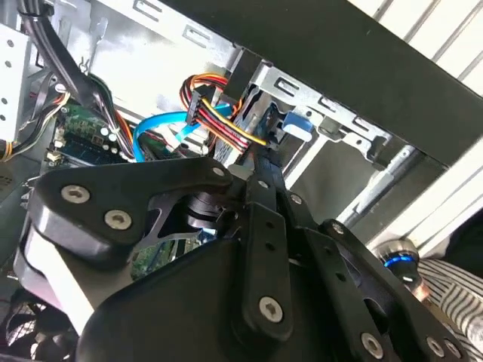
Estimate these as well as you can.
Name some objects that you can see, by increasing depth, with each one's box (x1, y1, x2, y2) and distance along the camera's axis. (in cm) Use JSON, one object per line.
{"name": "black cable bundle", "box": [17, 0, 96, 108], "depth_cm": 15.5}
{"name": "multicolored power cable", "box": [180, 73, 266, 152], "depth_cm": 17.1}
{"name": "black cable bundle", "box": [12, 105, 57, 155], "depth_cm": 30.8}
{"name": "green circuit board", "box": [64, 105, 106, 146], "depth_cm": 31.0}
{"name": "black computer fan", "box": [5, 290, 78, 362], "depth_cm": 32.7}
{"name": "green circuit board", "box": [131, 238, 200, 280], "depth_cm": 42.9}

